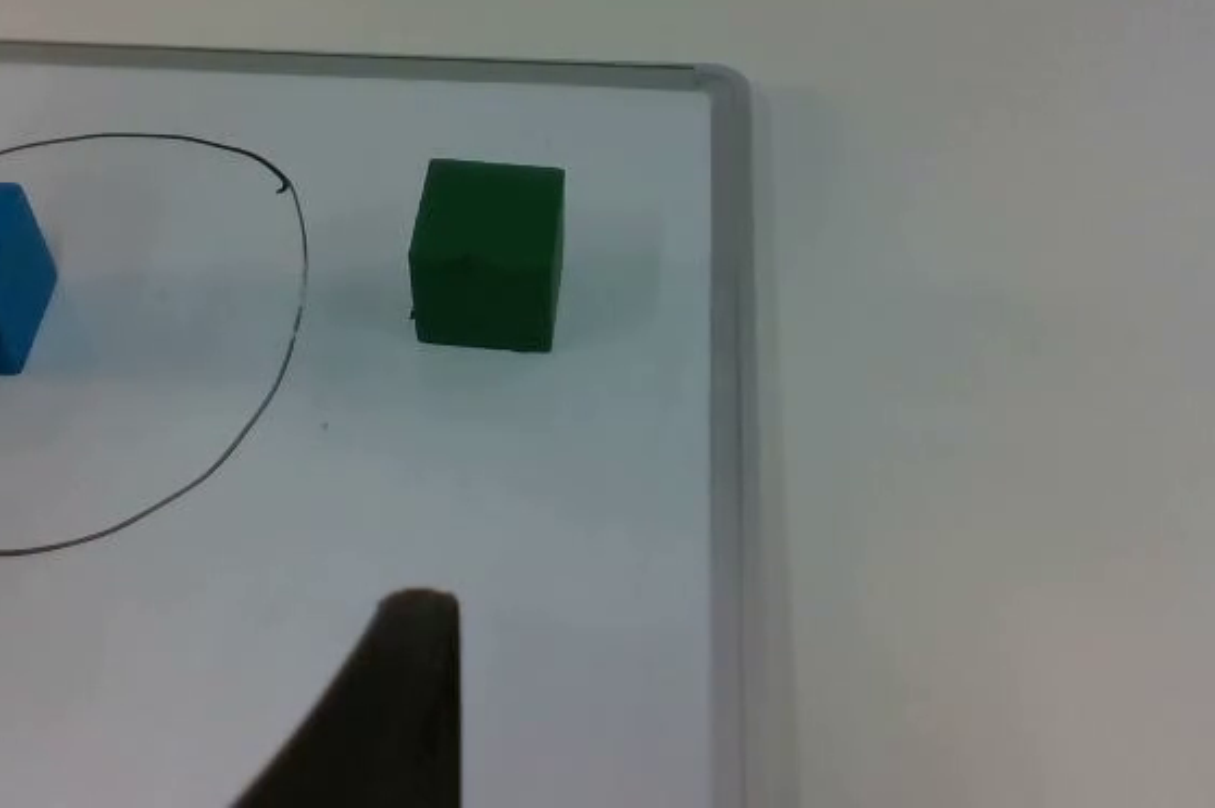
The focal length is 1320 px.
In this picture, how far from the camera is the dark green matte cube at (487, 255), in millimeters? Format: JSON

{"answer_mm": 449}

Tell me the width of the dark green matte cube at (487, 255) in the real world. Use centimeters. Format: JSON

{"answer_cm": 5.2}

